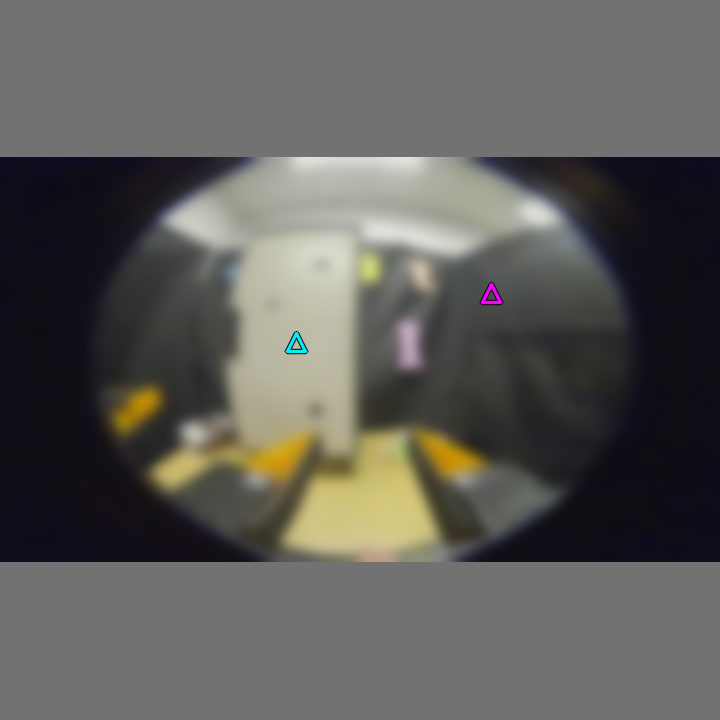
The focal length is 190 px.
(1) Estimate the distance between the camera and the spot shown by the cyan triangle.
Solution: Around 45.2 centimetres.
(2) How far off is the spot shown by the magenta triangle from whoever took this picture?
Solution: Around 83.8 centimetres.
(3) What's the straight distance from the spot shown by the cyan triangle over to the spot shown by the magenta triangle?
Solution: Around 115.9 centimetres.
